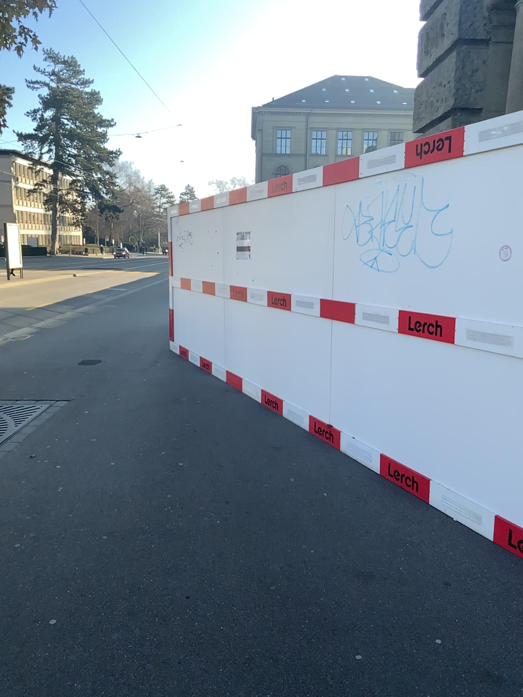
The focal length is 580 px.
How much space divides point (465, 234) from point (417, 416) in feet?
3.79

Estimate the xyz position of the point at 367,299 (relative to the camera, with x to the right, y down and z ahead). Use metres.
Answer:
(0.74, -0.28, 3.98)

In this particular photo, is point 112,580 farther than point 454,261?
No

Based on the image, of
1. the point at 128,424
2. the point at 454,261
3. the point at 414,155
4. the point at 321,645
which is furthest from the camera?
the point at 128,424

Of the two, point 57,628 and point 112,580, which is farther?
point 112,580

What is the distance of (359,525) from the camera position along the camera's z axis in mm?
3219

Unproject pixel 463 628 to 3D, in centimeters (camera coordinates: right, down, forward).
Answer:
(81, 115, 230)

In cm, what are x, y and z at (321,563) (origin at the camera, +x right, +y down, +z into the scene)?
(30, 108, 281)

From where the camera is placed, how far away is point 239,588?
102 inches

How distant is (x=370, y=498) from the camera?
3566mm

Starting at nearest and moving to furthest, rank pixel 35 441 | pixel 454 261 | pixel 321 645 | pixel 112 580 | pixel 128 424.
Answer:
pixel 321 645
pixel 112 580
pixel 454 261
pixel 35 441
pixel 128 424

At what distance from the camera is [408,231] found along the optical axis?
352 centimetres

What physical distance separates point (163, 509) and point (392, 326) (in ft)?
5.95

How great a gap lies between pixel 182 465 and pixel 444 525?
179cm

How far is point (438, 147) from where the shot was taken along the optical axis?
125 inches

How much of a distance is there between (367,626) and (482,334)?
60.5 inches

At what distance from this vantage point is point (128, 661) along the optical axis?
2.13m

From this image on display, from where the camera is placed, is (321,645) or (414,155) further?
(414,155)

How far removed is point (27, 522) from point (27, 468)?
0.86 meters

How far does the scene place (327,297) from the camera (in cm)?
447

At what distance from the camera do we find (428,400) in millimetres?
3463

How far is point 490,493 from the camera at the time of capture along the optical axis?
2990mm

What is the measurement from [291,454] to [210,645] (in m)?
2.13
